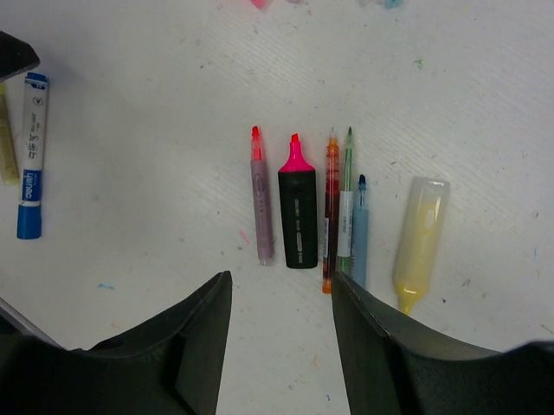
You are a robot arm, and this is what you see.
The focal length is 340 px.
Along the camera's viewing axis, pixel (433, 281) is 24.8 cm out.
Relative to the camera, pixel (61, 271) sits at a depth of 30.9 cm.
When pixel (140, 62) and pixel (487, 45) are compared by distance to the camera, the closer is pixel (487, 45).
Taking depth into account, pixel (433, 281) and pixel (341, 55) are 17.6 cm apart.
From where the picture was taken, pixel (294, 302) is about 27.0 cm away.
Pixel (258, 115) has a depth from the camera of 25.7 cm.
